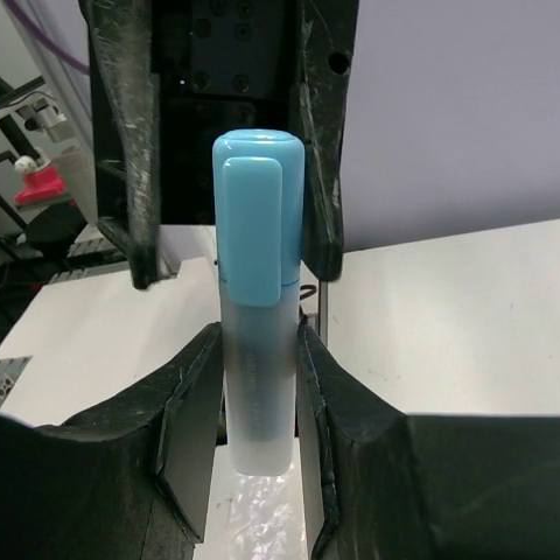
The light-blue cap — depth in inches? 4.4in
Could you tell me the width of the light-blue cap in inches? 0.9in
How long is the light-blue cap in reality in inches? 1.9in
